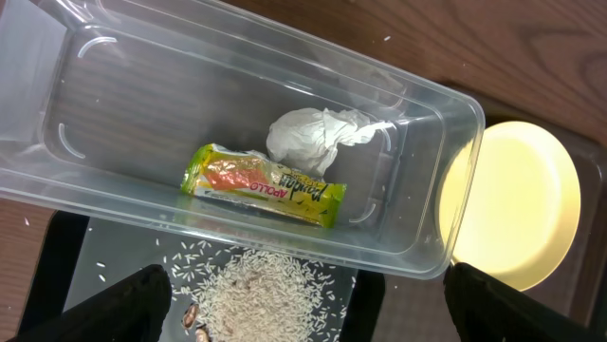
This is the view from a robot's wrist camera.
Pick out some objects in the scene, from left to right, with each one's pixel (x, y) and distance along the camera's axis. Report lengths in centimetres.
black tray: [61, 250]; 23.7 cm
clear plastic container: [105, 105]; 25.4 cm
brown nut: [189, 317]; 27.7 cm
yellow snack bar wrapper: [248, 178]; 25.8 cm
white rice pile: [258, 295]; 29.0 cm
crumpled white tissue: [305, 140]; 25.9 cm
brown tray: [413, 310]; 33.1 cm
yellow bowl: [521, 215]; 35.2 cm
black tray: [575, 290]; 38.0 cm

